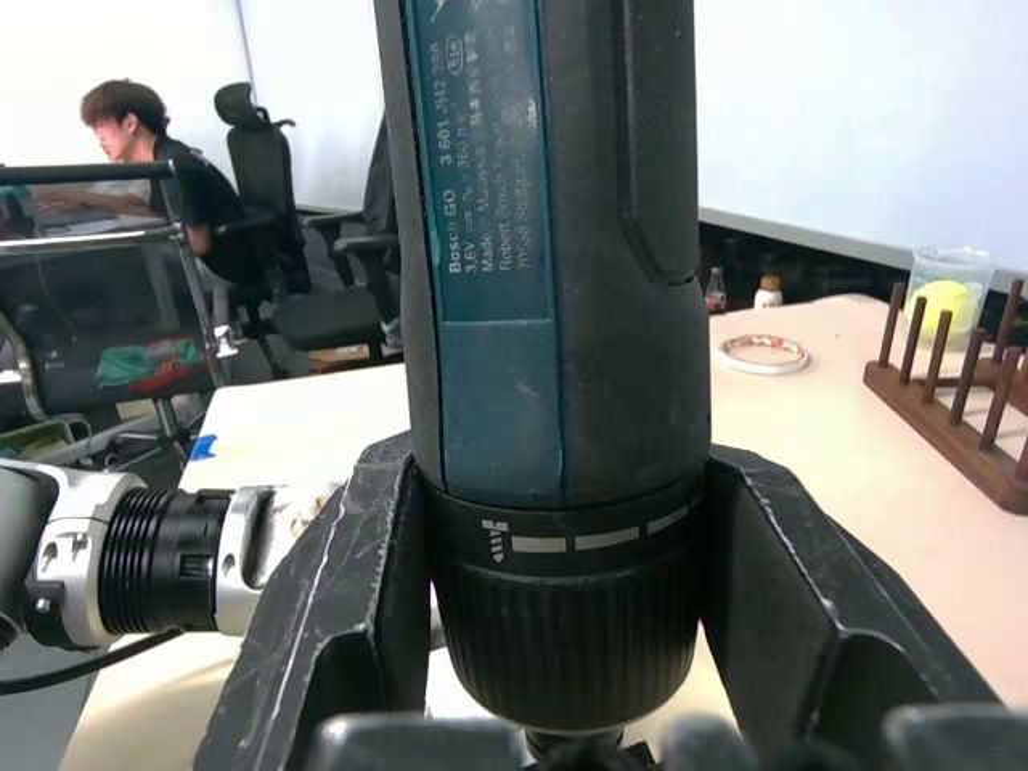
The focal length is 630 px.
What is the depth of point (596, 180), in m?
0.065
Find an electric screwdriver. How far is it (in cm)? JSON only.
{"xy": [543, 116], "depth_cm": 6.4}
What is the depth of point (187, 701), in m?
0.312
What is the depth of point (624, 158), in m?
0.065
